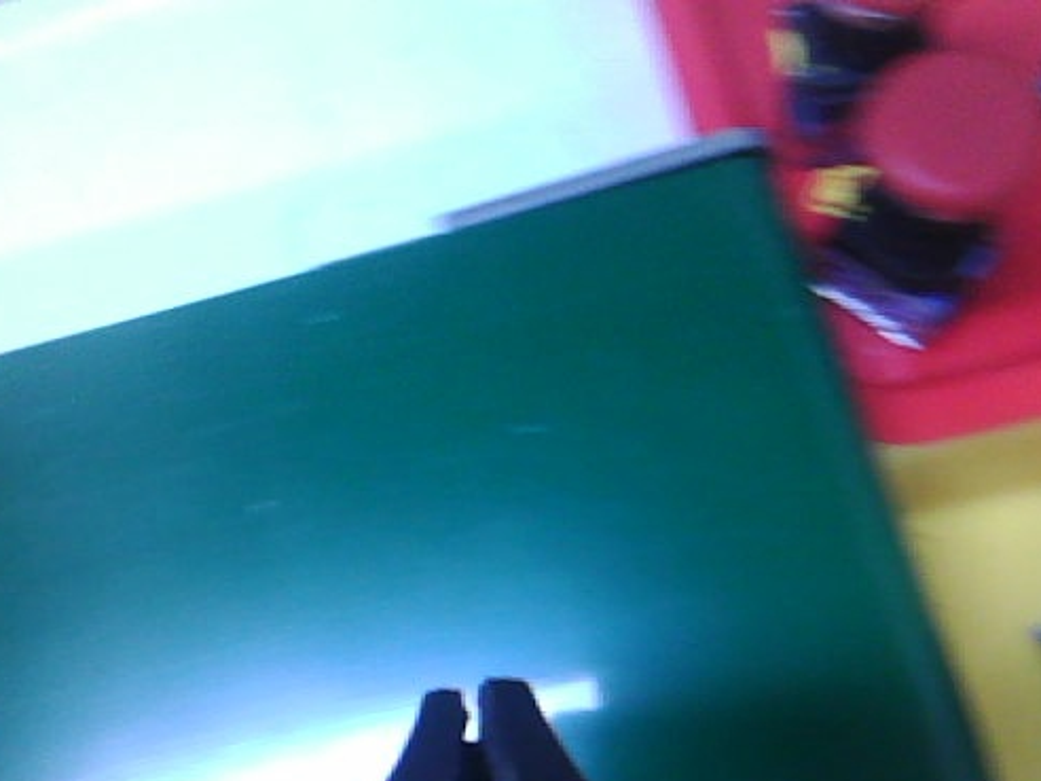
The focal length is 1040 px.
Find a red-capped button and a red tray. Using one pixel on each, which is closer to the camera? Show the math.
Red-capped button: pixel (951, 125), depth ≈ 22.5 cm
Red tray: pixel (959, 390), depth ≈ 25.7 cm
Comparison: 22.5 < 25.7
Answer: red-capped button
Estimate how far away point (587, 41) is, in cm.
33.6
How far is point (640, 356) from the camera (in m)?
0.232
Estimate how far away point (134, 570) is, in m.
0.238
